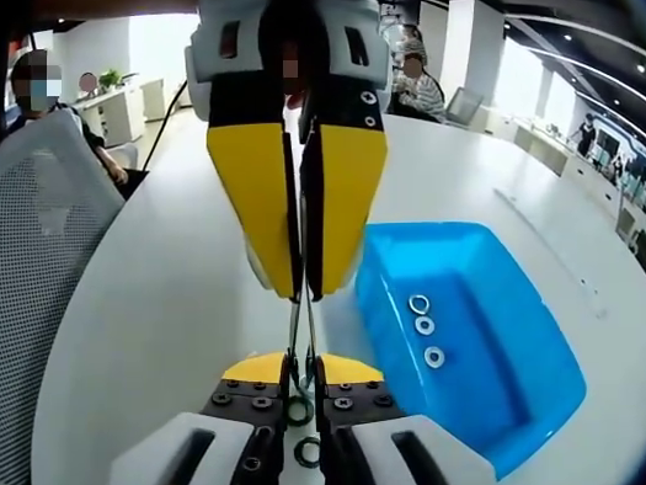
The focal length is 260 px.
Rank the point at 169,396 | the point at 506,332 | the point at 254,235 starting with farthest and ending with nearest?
1. the point at 506,332
2. the point at 169,396
3. the point at 254,235

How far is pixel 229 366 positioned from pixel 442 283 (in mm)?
176

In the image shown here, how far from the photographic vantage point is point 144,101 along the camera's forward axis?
2.77 meters

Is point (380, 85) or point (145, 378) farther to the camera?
point (145, 378)

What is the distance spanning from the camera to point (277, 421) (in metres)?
0.06

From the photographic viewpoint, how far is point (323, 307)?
181 mm

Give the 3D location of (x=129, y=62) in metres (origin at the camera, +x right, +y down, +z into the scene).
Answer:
(-3.028, -2.898, 2.511)

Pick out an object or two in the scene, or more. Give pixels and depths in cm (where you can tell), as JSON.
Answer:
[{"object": "container", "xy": [489, 345], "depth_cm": 15.9}, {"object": "thin metal tweezers", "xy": [294, 321]}]

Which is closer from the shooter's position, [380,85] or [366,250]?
[380,85]

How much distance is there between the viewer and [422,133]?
0.60 meters

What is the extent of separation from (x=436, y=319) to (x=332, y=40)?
0.18m

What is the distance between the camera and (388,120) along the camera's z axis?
656 millimetres

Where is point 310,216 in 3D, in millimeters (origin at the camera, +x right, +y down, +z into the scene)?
(-3, -7, 70)

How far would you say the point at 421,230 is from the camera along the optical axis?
0.587 ft

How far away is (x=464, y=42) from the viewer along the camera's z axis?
2.62 m

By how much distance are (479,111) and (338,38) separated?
3.77 m

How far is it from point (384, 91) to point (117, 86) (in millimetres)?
3976

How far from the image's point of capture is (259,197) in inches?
2.47
